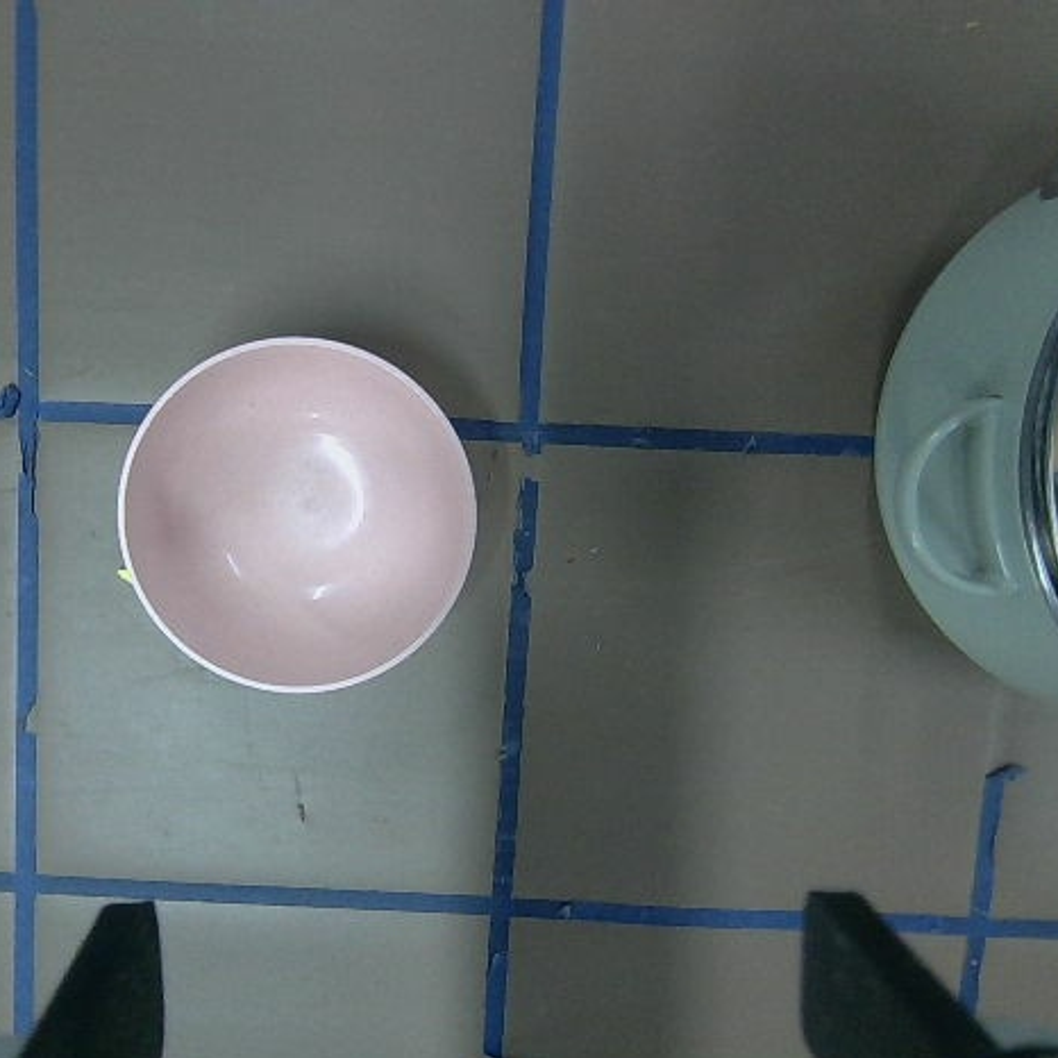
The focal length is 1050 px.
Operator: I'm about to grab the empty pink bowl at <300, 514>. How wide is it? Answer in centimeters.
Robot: About 15.0 centimeters
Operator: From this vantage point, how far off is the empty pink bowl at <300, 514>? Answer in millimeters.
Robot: About 499 millimeters
